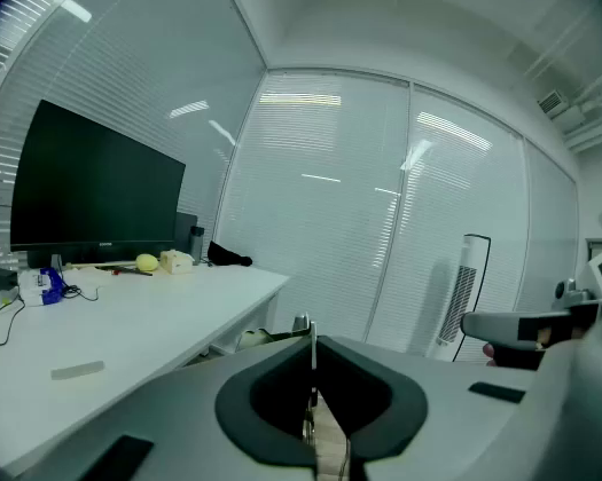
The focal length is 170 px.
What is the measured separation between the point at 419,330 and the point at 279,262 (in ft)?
3.342

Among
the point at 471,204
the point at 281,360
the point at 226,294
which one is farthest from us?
the point at 471,204

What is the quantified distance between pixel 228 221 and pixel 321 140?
0.831 metres

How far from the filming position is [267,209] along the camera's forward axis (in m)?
1.115

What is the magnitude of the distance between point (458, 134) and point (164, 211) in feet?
5.861

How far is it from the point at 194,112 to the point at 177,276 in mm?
855

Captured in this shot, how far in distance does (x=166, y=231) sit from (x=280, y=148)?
0.864 metres

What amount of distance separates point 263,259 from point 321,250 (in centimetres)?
38.2

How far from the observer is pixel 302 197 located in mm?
1070

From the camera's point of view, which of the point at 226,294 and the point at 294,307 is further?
the point at 294,307

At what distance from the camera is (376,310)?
0.946 metres

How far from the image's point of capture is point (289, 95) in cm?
113.0

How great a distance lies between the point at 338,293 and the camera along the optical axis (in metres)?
0.998

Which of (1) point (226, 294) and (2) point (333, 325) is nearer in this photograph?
(1) point (226, 294)

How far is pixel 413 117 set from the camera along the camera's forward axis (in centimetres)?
92.7

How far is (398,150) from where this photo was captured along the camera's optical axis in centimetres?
95.5

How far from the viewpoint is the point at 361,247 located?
3.224ft

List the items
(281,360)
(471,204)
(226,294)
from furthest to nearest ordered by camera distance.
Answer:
(471,204) → (226,294) → (281,360)

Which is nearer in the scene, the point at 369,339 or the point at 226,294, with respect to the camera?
the point at 226,294

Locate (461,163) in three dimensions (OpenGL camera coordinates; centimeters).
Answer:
(106.5, 55.2, -85.2)

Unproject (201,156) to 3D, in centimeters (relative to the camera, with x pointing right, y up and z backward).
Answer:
(-59.1, 50.4, -91.5)

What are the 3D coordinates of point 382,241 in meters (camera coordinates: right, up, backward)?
(0.481, 0.001, -0.959)

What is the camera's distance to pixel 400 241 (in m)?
0.935
